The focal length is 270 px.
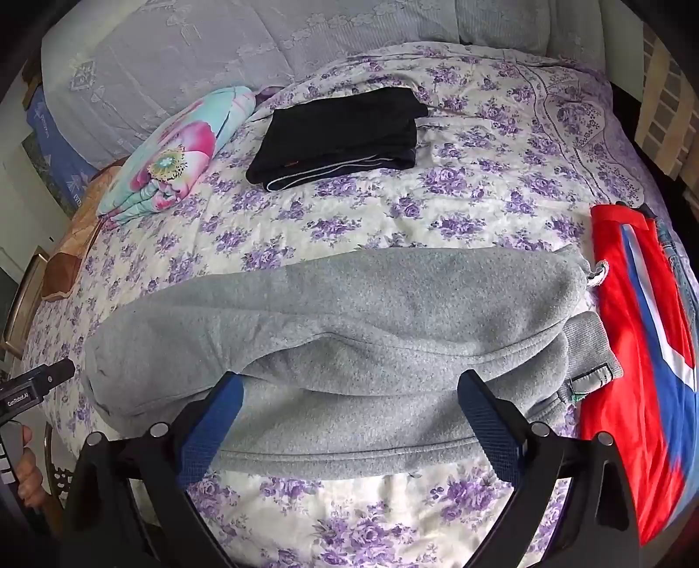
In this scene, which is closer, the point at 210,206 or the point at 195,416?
the point at 195,416

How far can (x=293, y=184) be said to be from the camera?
40.7 centimetres

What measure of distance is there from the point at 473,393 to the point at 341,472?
0.498 feet

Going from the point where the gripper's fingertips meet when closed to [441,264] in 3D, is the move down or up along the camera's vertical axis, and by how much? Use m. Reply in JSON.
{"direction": "up", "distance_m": 0.065}

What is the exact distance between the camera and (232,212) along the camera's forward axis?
0.412 metres

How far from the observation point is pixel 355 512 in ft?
0.564

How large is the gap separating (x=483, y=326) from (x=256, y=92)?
2.786 ft

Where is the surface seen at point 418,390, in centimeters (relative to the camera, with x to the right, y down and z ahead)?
(4.6, 6.5, 17.6)

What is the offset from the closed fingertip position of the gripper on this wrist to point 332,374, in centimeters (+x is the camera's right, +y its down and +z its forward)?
(-1.5, 1.9, 6.1)

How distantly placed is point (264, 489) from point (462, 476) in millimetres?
175

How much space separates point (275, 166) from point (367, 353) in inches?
13.19

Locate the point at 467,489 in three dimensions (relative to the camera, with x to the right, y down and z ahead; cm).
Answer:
(9.5, 15.7, 16.4)

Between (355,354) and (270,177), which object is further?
(270,177)

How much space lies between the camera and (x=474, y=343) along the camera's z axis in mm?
193

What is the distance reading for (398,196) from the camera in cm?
34.6

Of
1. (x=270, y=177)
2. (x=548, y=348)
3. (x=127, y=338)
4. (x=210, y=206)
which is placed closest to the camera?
(x=548, y=348)

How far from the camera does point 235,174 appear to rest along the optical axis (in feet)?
1.542

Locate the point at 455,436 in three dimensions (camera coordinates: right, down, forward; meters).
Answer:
(0.084, 0.112, 0.185)

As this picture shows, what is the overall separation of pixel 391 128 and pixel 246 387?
1.256 ft

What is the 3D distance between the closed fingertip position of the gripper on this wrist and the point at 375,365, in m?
0.053

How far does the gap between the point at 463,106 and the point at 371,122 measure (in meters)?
0.252

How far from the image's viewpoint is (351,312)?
9.27 inches

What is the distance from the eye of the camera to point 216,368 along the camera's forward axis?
0.219 m

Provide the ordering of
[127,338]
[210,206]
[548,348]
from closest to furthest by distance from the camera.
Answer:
1. [548,348]
2. [127,338]
3. [210,206]

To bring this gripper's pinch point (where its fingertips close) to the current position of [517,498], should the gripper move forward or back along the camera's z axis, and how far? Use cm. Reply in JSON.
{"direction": "back", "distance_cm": 8.8}

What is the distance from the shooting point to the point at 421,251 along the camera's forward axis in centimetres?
22.7
